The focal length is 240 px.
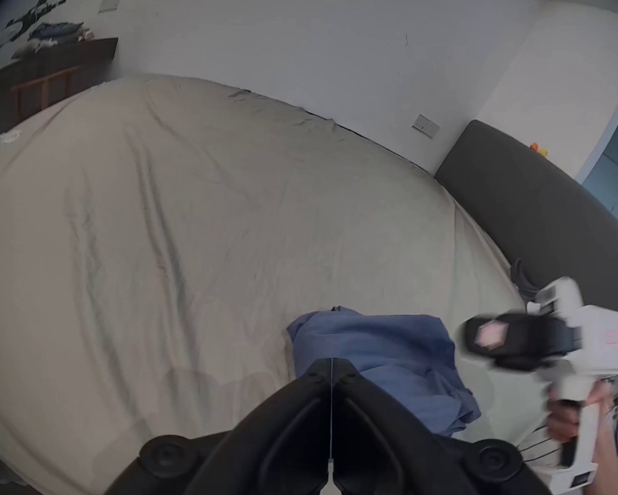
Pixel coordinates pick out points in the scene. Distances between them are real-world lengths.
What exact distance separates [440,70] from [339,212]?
4.275 feet

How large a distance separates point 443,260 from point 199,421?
22.44 inches

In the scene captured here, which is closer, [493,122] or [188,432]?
[188,432]

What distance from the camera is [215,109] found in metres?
0.694

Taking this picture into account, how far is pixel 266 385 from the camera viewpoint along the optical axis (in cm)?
19.0

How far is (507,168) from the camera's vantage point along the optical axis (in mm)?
858

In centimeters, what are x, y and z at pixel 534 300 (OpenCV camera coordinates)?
(82.0, 18.5, 57.9)

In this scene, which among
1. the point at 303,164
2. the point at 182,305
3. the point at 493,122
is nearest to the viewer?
the point at 182,305

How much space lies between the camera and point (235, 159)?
1.559ft

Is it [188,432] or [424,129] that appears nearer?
[188,432]

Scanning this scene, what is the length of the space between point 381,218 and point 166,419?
1.758 feet

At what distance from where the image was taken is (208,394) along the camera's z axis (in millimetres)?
164

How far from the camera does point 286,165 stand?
547mm

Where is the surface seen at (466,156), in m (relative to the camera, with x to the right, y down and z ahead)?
(0.942, -0.571, 1.152)

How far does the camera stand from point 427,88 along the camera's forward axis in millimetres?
1074

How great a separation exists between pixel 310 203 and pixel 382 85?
1.123 metres

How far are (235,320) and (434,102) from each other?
5.132 feet

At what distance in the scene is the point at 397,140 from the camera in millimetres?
1316

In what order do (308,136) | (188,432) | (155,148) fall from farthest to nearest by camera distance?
(308,136)
(155,148)
(188,432)

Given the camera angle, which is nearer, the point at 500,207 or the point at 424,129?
the point at 500,207

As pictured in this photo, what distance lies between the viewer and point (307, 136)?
79.7 cm

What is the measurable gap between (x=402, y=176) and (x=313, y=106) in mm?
663

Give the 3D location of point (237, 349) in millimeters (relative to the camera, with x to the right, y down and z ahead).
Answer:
(-70, 96, 206)
